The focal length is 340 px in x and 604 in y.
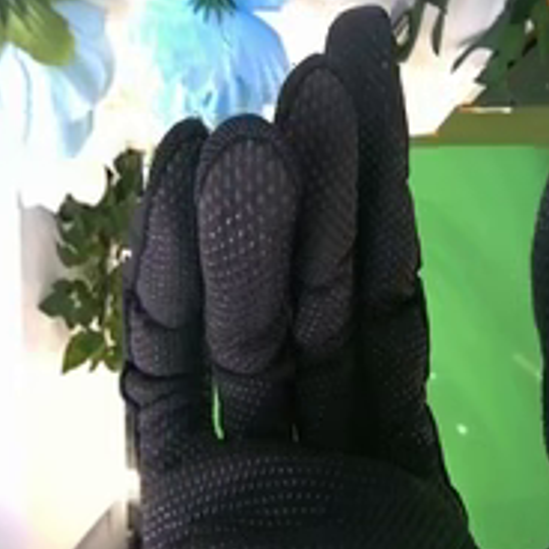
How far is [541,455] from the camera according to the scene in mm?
1055

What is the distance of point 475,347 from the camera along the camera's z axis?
111.7 cm

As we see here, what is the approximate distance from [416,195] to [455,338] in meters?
0.314

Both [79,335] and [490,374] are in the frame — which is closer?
[490,374]

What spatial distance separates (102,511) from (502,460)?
3193 mm

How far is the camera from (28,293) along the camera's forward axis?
257.1 centimetres

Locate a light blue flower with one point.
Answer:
(216, 43)

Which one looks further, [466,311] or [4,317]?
[4,317]

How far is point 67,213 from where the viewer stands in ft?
8.968

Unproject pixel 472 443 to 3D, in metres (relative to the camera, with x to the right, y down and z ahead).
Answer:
(0.696, 0.333, 1.139)

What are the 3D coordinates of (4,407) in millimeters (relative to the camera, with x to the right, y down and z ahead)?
(-1908, 528, 2537)

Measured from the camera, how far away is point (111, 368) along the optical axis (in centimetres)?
292.6

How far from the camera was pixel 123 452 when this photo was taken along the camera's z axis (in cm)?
341.5

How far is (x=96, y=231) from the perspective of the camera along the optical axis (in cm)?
278.8

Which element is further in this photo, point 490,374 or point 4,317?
point 4,317

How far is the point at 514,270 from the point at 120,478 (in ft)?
11.205

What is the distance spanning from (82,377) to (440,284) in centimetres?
290.3

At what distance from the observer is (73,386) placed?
2.893 metres
